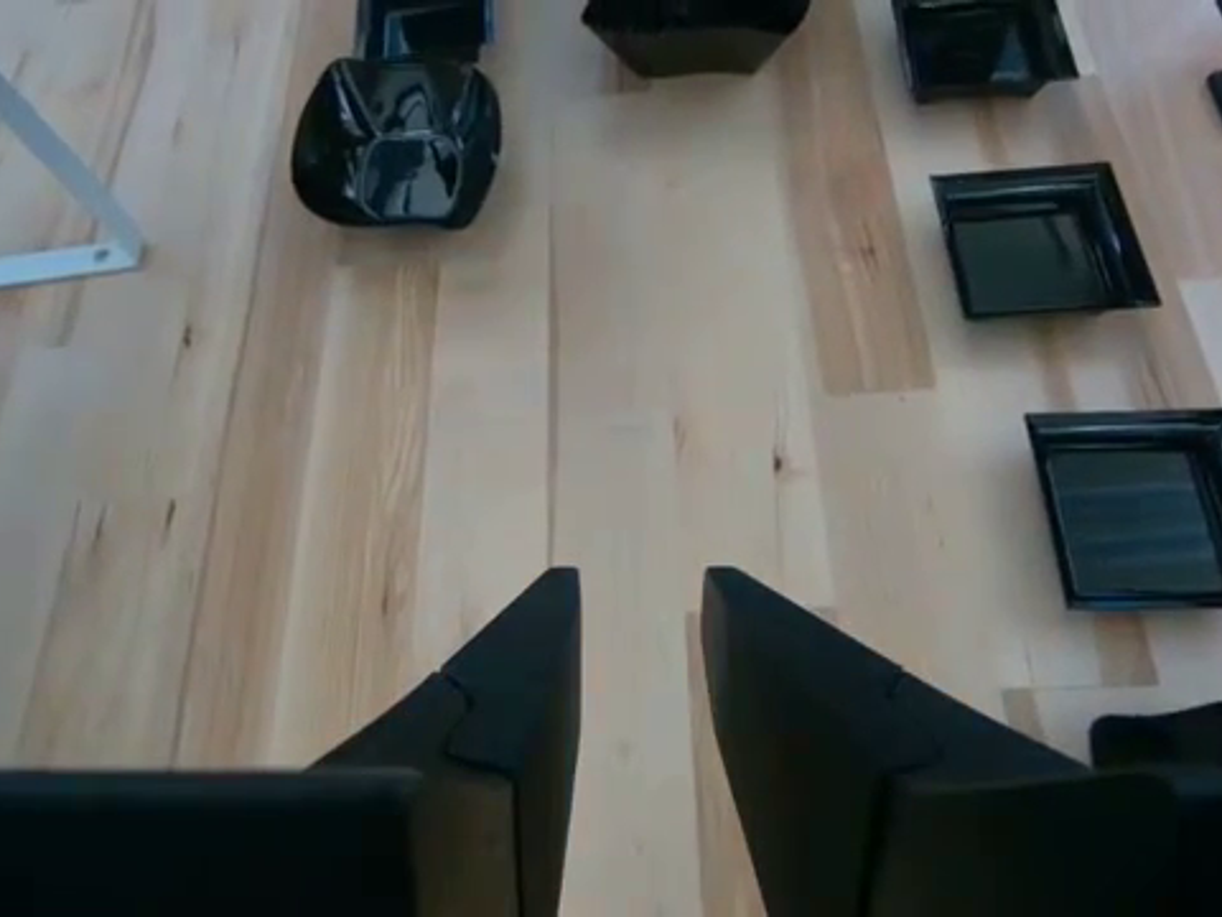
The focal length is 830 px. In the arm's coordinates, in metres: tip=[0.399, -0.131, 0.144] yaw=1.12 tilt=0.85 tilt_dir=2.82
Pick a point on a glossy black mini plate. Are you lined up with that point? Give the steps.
Glossy black mini plate: pixel (1167, 536)
Where the gripper would land if lowered vertically: (687, 771)
Offset right in the picture ≈ 0.149 m
Offset up in the picture ≈ 0.062 m
Picture right, in the arm's axes = (cos(yaw), sin(yaw)) = (cos(1.12), sin(1.12)) = (0.436, 0.900)
Picture up, in the arm's axes = (-sin(yaw), cos(yaw)) = (-0.900, 0.436)
Move = offset right × picture right + offset up × picture up = 0.149 × (0.436, 0.900) + 0.062 × (-0.900, 0.436) = (0.009, 0.161) m
Target = tip + move = (0.399, -0.131) + (0.009, 0.161) = (0.408, 0.030) m
Distance to move = √(0.009² + 0.161²) = 0.161 m
Lined up (within 0.02 m)? 0.161 ≥ 0.02, so no
